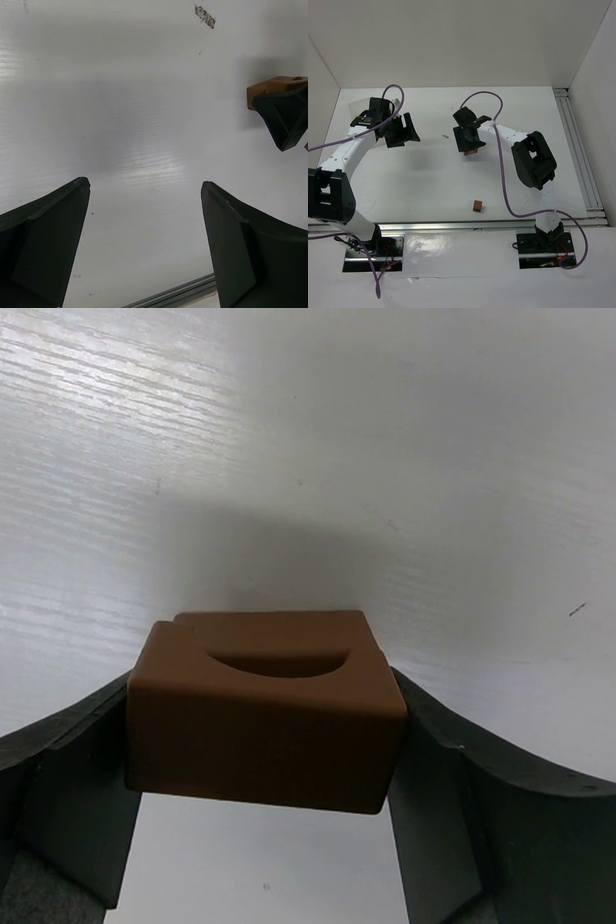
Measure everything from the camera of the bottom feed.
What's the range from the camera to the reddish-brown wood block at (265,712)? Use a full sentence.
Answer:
The camera is separated from the reddish-brown wood block at (265,712) by 104 mm.
